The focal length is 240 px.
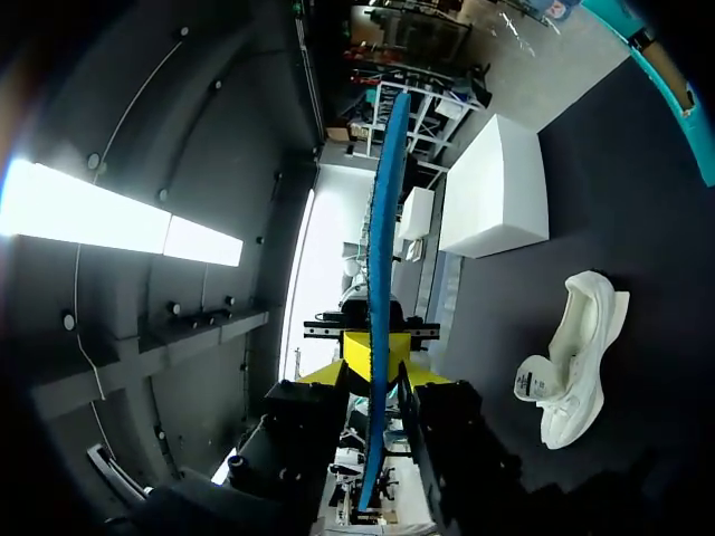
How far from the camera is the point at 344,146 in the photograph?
4.746 m

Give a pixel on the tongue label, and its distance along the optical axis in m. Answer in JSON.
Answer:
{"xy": [527, 385], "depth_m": 0.242}

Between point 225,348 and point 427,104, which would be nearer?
point 427,104

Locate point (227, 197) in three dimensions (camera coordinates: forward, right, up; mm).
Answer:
(2942, -2254, 1191)

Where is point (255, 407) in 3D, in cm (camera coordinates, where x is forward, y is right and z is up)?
(447.0, -287.4, -318.3)

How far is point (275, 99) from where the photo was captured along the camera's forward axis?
280.4 cm

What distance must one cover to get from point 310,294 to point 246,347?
6.409 feet

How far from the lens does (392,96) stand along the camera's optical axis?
267.2 centimetres

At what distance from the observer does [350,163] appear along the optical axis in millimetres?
4765

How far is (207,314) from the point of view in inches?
112.29

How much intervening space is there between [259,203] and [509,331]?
184.25 inches

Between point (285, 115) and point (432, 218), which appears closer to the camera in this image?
point (432, 218)

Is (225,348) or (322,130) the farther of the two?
(322,130)

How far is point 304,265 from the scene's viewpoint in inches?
187.31

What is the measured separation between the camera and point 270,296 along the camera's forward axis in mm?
4677

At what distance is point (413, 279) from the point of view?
166.2cm

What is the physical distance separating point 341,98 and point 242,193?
223.2cm

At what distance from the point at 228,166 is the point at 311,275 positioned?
2.720 meters
